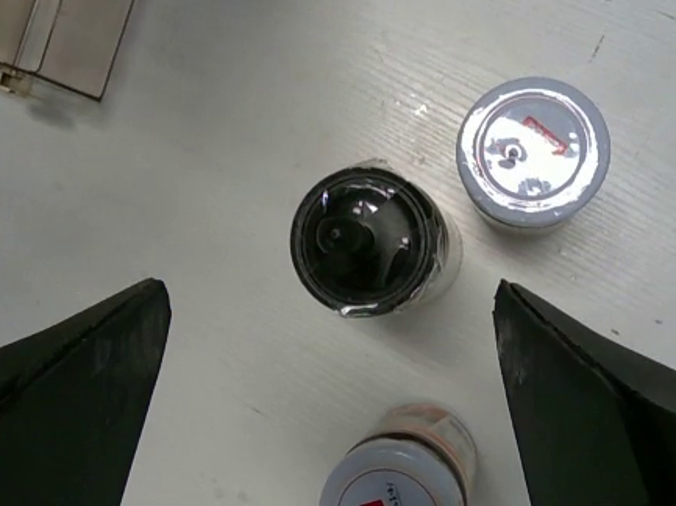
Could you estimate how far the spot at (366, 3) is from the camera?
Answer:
~36.4 centimetres
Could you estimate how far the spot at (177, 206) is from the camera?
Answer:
~39.4 centimetres
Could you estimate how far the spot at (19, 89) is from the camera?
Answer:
~38.7 centimetres
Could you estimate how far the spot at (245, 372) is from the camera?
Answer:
~37.6 centimetres
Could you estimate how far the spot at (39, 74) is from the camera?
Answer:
~39.3 centimetres
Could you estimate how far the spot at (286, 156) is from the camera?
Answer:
~37.5 centimetres
